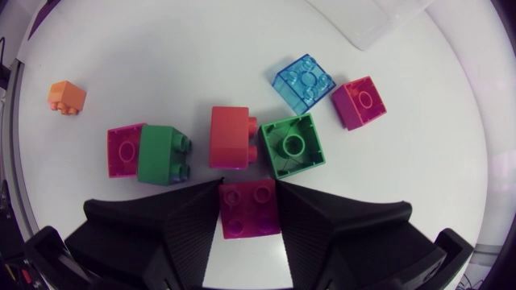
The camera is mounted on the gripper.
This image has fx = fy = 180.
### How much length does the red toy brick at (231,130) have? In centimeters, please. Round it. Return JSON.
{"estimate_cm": 3}

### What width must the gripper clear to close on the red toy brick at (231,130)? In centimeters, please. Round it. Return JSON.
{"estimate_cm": 2}

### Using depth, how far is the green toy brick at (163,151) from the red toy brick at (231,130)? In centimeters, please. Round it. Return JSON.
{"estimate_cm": 4}

